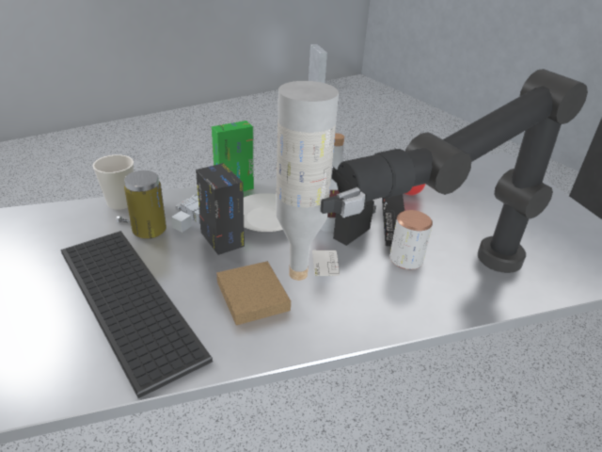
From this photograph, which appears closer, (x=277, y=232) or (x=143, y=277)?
(x=143, y=277)

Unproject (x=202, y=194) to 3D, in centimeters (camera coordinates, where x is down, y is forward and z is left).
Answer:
(-6.7, 105.1, 20.9)

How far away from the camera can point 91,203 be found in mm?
1218

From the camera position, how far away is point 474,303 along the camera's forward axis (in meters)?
0.990

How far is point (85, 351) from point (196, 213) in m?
0.416

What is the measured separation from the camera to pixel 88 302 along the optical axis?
923mm

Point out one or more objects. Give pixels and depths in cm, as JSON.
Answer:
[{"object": "block", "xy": [181, 221], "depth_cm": 112.3}, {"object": "cup", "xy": [114, 180], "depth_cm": 114.6}, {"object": "box", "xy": [221, 207], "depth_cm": 101.5}]

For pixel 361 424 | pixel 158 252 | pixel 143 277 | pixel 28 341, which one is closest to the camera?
pixel 28 341

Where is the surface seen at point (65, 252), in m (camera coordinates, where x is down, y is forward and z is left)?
(0.056, 1.037, 0.493)

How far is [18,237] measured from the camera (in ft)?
3.588

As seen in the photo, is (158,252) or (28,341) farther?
(158,252)

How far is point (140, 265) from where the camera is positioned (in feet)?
3.319

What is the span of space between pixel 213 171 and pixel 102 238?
0.288 metres

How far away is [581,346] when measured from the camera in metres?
2.095

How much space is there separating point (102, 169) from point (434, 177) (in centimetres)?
80.9

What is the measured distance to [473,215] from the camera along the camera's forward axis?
4.132 ft

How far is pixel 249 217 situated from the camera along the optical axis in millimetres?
1197

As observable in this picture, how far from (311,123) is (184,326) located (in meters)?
0.466
